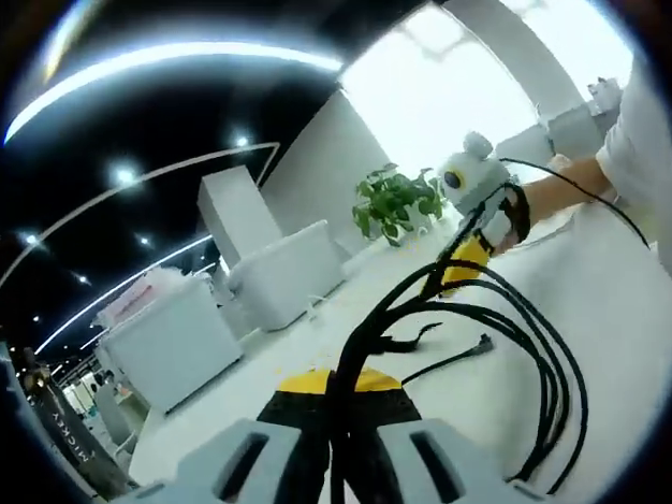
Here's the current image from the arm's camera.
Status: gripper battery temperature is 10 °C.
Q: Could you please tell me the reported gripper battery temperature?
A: 10 °C
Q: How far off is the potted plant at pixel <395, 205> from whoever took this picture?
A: Around 851 mm
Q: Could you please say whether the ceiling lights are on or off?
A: They are on.
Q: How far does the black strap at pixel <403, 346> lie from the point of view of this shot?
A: Around 256 mm
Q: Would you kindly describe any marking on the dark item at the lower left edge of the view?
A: It has pale lettering printed along it.
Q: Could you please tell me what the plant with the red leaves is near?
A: Its leaves are green, not red.
